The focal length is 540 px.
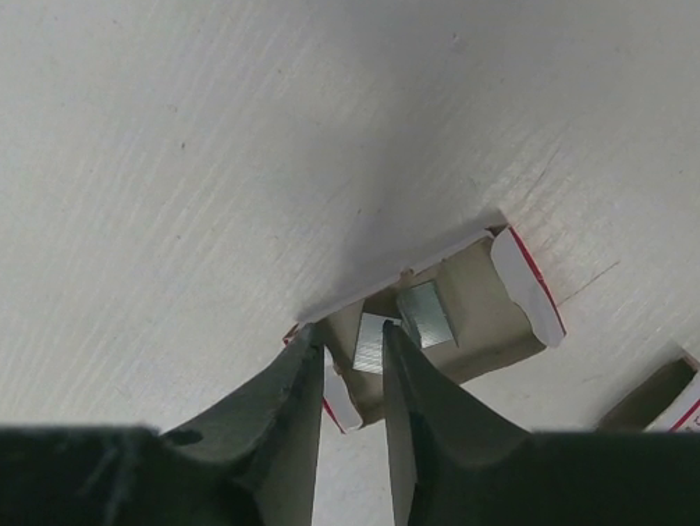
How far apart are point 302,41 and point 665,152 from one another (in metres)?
0.10

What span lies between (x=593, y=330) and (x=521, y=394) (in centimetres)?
3.1

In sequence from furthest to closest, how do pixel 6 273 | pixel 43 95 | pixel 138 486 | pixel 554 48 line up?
pixel 6 273
pixel 43 95
pixel 554 48
pixel 138 486

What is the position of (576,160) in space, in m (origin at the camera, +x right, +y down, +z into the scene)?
(0.062, -0.028, 0.148)

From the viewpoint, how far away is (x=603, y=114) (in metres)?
0.14

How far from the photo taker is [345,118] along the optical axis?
0.498 ft

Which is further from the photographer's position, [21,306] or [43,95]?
[21,306]

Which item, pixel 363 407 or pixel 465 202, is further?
pixel 363 407

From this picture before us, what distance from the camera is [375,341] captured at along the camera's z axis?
6.62 inches

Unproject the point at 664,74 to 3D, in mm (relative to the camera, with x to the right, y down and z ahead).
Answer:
(82, -49, 138)

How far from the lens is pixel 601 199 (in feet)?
0.49

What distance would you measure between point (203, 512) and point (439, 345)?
0.418 feet

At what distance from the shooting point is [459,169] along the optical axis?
0.500 feet

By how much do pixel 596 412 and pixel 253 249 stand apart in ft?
0.40

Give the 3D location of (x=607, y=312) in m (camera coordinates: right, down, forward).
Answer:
(0.077, 0.015, 0.161)

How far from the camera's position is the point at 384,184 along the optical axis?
15.6 cm

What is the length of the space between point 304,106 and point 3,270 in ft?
0.38

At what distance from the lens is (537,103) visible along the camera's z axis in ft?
0.47

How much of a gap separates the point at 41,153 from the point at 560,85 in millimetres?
153

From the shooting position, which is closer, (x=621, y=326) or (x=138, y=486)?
(x=138, y=486)

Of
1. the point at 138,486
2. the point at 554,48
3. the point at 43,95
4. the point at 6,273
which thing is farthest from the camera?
the point at 6,273

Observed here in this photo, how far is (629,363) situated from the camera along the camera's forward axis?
16.5cm

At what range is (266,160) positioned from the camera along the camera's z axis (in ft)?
0.52
